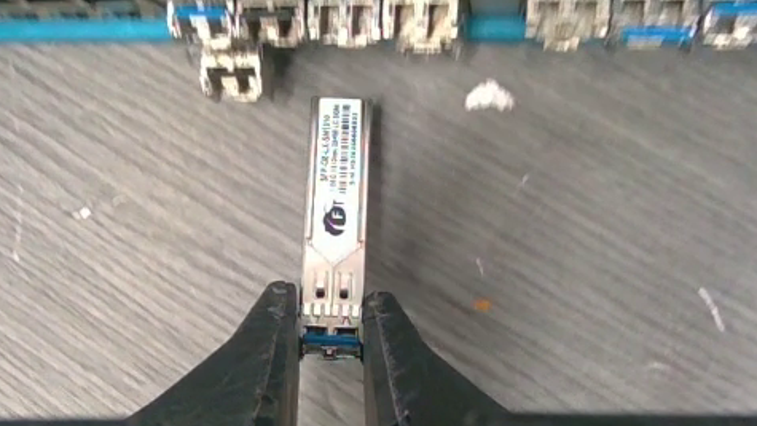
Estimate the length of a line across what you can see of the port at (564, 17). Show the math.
True span ≈ 1.4 cm
Endpoints: (526, 17), (609, 17)
Span in the image = 609 - 526 = 83 px
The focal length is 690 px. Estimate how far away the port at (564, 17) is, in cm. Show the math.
Depth = focal length * true span / span in the image = 690 * 1.4 / 83 = 11.6 cm
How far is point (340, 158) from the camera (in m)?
0.147
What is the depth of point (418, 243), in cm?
15.7
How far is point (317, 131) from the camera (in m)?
0.148
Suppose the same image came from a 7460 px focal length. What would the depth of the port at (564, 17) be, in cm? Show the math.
Depth = focal length * true span / span in the image = 7460 * 1.4 / 83 = 125.8 cm
